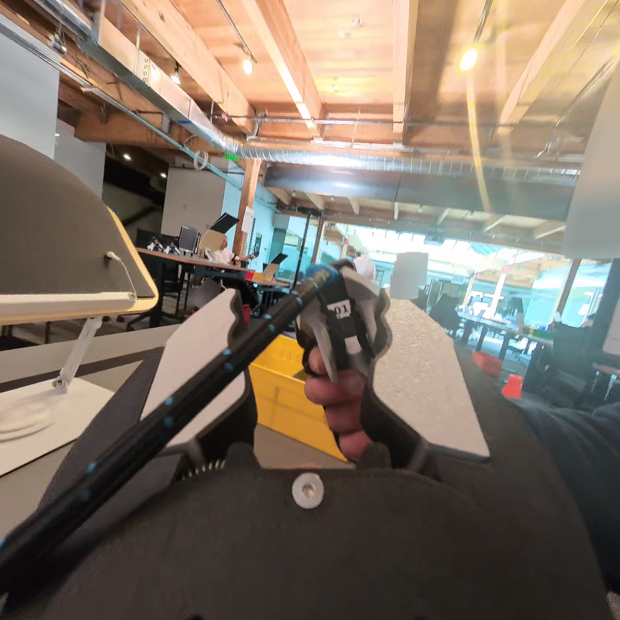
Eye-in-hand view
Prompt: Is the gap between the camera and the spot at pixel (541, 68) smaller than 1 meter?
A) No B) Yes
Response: A)

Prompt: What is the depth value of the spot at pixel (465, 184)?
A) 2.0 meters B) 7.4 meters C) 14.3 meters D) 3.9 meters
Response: D)

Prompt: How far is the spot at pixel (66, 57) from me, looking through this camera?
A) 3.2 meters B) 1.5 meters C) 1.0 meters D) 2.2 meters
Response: A)

